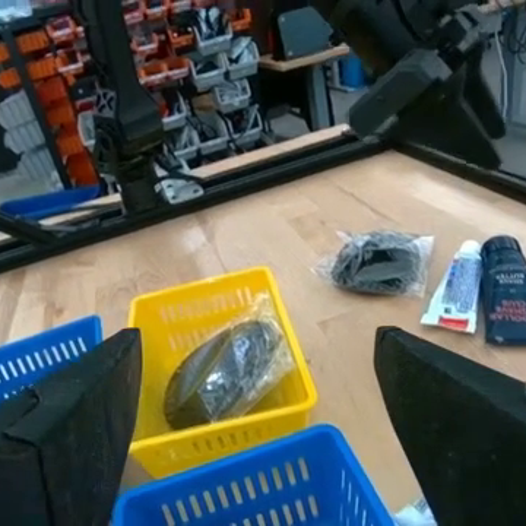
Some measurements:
(1) Hand placement for shoving the tube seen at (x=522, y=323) toward the gripper: left or right side of it, from the camera's view?
Solution: right
(2) With the camera's leftward direction counted as positive, is the sideways correction the gripper needs to line up with the tube negative or positive?
Solution: negative
